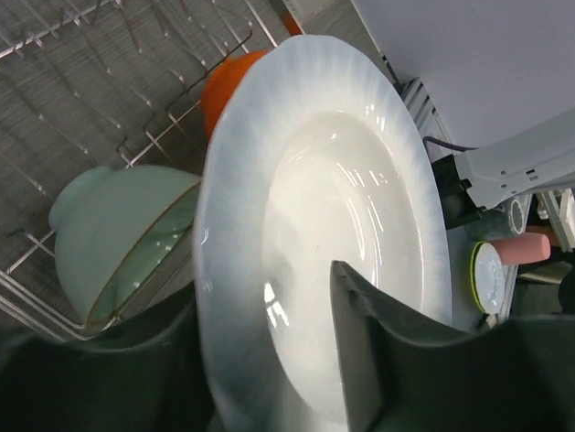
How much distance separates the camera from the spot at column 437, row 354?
About 6.1 centimetres
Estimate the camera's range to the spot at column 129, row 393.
About 6.5 centimetres
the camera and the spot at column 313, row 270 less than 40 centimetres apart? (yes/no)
Yes
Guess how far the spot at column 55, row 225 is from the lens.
About 21.6 centimetres
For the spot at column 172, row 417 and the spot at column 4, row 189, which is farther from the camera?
The spot at column 4, row 189
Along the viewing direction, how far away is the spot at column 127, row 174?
About 21.7 centimetres
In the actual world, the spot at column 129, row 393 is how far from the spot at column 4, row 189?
About 27.0 centimetres
